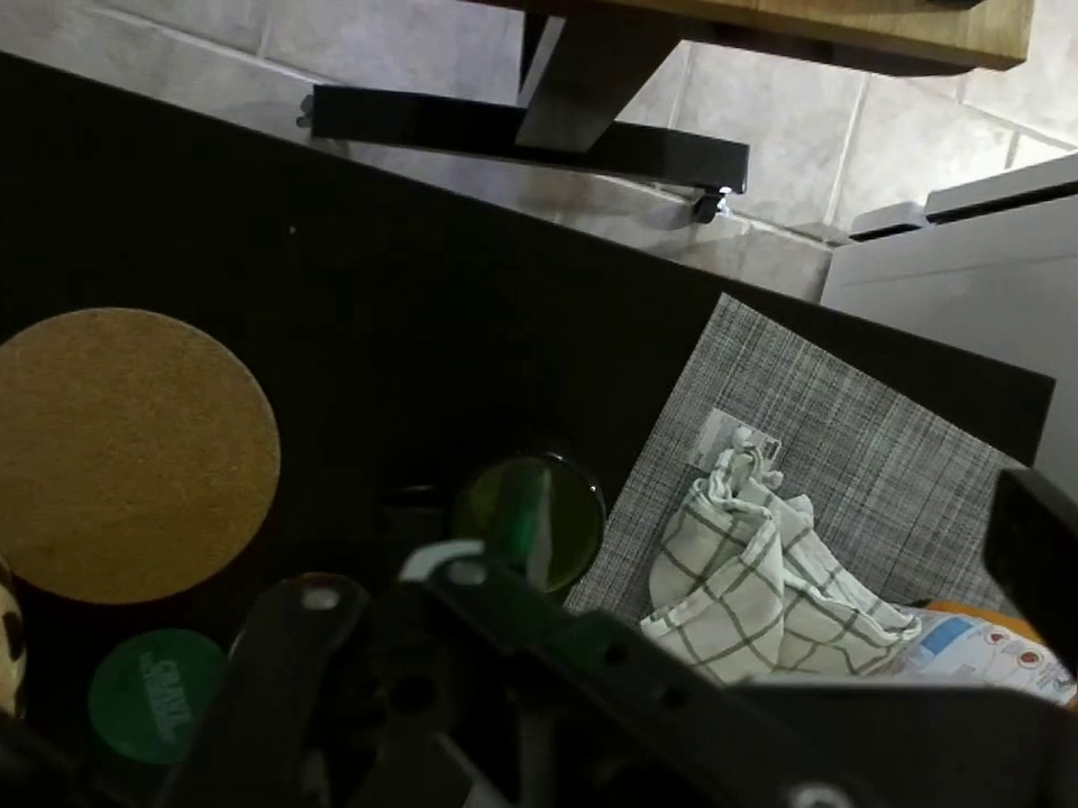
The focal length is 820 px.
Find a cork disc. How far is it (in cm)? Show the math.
Pixel: (113, 441)
Edges: (33, 326), (204, 579)
Size in the image = sqrt((204 - 33)**2 + (579 - 326)**2) = 305 px
Physical size ~ 17.9 cm
Depth = focal length * physical size / size in the image = 820 * 17.9 / 305 = 48.1 cm
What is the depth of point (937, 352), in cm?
62.5
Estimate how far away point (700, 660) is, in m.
0.57
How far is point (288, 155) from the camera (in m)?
0.51
